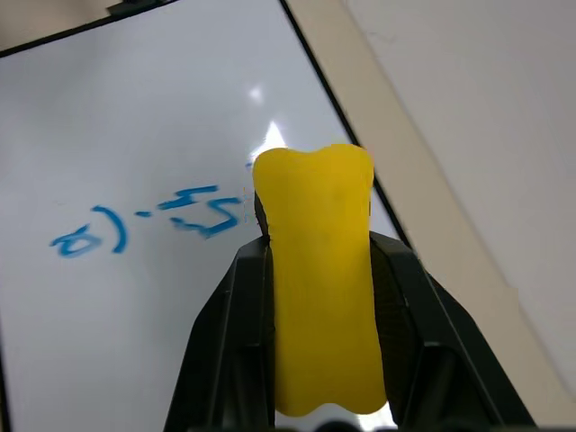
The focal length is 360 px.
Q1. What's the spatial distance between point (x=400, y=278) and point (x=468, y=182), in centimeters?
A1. My estimate is 14.9 centimeters.

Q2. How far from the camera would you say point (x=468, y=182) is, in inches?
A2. Depth: 7.7 inches.

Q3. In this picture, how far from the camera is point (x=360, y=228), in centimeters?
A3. About 8.7 centimeters.

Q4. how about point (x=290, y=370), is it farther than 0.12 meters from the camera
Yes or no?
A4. no

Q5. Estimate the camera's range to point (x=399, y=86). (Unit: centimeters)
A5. Looks like 21.0 centimeters.

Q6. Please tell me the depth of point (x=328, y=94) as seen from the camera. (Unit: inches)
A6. Around 7.8 inches.

